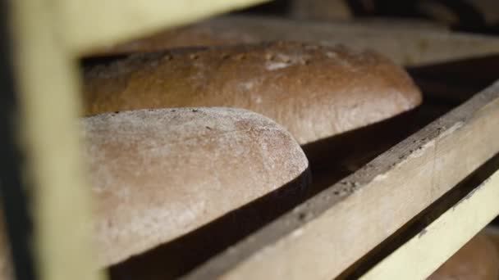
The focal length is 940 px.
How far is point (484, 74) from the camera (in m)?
0.794
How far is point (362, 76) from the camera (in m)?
0.657
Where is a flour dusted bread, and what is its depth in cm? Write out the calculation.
Location: (261, 86)
Opposite edges: (86, 79), (418, 91)
Size in the image = sqrt((418 - 86)^2 + (91 - 79)^2) = 332 px
True size ≈ 23.0 cm
Depth = focal length * true size / size in the image = 940 * 23.0 / 332 = 65.1 cm
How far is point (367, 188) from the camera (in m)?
0.480
